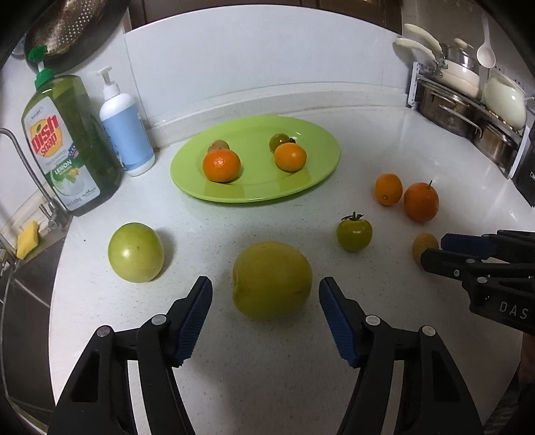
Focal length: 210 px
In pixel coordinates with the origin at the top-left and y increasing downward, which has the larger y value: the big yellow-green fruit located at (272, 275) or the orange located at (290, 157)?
the big yellow-green fruit
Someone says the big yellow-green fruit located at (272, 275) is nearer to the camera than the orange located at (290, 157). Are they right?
yes
